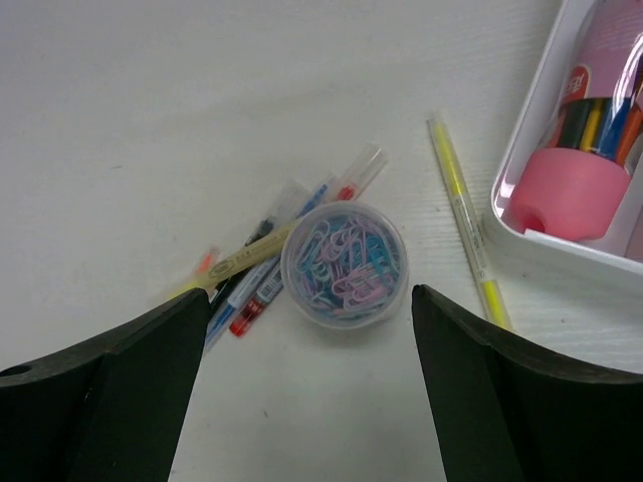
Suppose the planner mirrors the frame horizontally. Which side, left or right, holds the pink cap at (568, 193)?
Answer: left
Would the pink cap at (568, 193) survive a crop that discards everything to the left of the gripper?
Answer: yes
